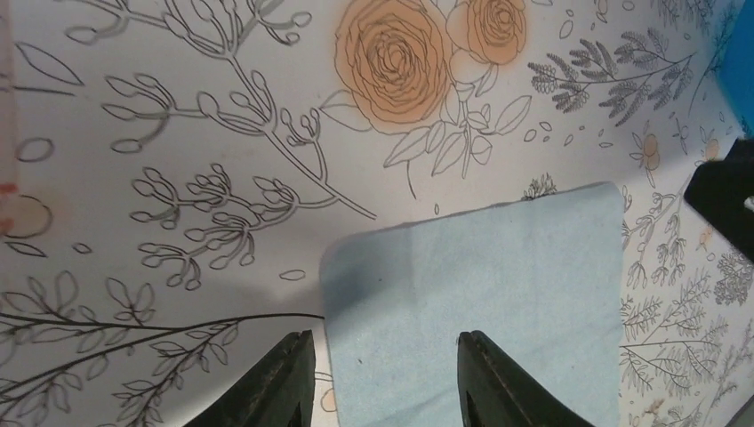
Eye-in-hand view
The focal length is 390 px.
**Question:** Please check if the fingers are aligned to the pale blue cloth liner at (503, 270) within 30 mm. (Y/N)
**Answer:** N

**Question:** How far forward must the end effector still travel before its fingertips draw even with the pale blue cloth liner, in mm?
**Answer:** 48

